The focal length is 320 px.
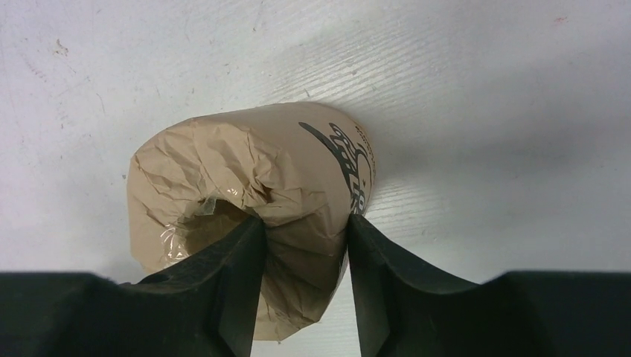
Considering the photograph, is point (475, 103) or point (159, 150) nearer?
point (159, 150)

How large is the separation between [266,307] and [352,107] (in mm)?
137

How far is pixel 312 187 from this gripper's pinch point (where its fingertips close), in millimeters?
34

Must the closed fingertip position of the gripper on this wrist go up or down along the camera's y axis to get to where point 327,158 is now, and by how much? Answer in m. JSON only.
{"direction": "up", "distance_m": 0.026}

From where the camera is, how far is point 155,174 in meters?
0.130

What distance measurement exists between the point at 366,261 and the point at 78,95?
33.0 cm

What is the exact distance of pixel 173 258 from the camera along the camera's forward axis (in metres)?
0.139

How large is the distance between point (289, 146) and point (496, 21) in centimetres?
14.3

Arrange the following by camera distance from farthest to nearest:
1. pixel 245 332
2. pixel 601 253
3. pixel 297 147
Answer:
pixel 601 253 > pixel 297 147 > pixel 245 332

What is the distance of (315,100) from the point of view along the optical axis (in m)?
0.221

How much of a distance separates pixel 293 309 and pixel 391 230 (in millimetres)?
117

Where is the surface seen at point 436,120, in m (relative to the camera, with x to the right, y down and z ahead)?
(0.076, -0.035, 0.199)

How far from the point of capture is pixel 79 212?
34.3 cm

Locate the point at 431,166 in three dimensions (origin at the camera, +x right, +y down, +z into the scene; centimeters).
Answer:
(7.6, -0.7, 20.7)

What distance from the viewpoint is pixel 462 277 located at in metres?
0.218

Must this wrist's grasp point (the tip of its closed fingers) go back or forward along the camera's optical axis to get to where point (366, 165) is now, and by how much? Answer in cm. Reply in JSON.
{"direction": "forward", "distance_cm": 3.5}

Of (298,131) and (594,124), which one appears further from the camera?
(594,124)

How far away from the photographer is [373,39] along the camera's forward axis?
0.199 m

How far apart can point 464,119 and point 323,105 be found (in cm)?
8.7

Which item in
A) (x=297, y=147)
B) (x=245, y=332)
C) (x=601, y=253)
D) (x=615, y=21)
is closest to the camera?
(x=245, y=332)

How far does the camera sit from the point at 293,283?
12.8 cm

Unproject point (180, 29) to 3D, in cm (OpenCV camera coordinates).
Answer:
(-10.1, -11.3, 24.3)

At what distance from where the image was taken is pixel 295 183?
11.5 centimetres

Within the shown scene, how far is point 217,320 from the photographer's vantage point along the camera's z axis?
0.209ft

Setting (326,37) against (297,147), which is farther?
(326,37)

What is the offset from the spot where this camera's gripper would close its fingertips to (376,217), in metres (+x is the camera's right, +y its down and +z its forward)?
(0.048, 0.010, 0.079)

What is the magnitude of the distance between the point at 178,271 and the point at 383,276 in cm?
5.0
